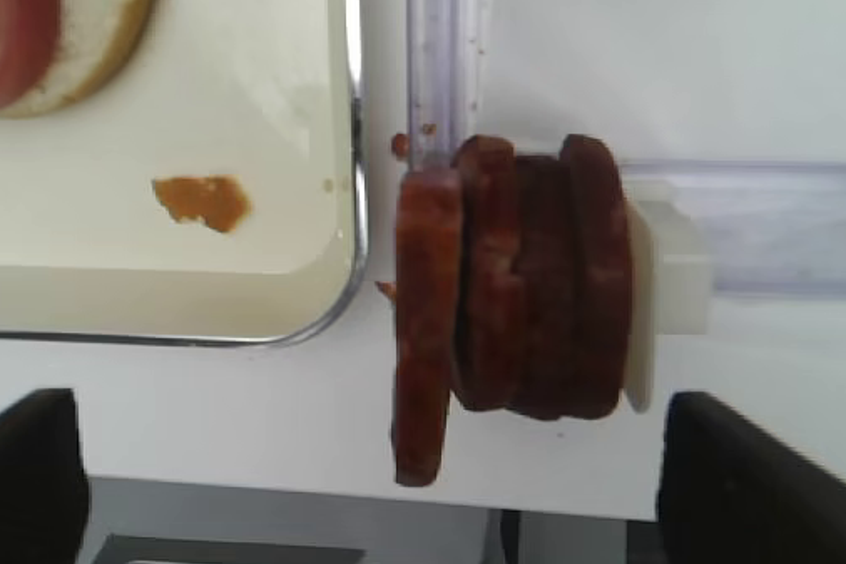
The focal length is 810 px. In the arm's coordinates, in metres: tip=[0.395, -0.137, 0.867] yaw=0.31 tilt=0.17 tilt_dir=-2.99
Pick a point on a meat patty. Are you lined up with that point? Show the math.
Meat patty: pixel (430, 194)
Going straight down, the gripper lands at: (392, 383)
Error right in the image ≈ 0.003 m
Error up in the image ≈ 0.026 m
Image right, in the arm's axes = (cos(yaw), sin(yaw)) = (cos(0.31), sin(0.31)) = (0.952, 0.305)
Image up, in the arm's axes = (-sin(yaw), cos(yaw)) = (-0.305, 0.952)
Move = error right × image right + error up × image up = 0.003 × (0.952, 0.305) + 0.026 × (-0.305, 0.952) = (-0.005, 0.026) m
Target = tip + move = (0.395, -0.137) + (-0.005, 0.026) = (0.390, -0.111) m
Distance to move = √((-0.005)² + 0.026²) = 0.026 m
Lined up (within 0.02 m)? 0.026 ≥ 0.02, so no
